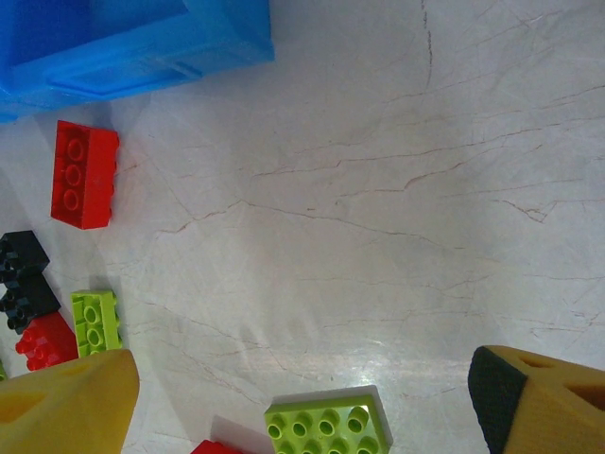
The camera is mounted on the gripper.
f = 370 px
If the gripper closed right now aiming at the red lego at (87, 150), on which side of the red lego at (87, 150), from the camera's view, would the gripper close, right or left?
Answer:
right
Which sideways nudge to the red lego at (87, 150) is the risky one with the lime-green brick at (333, 426) nearby, right or left from the camera's view?
Answer:
right
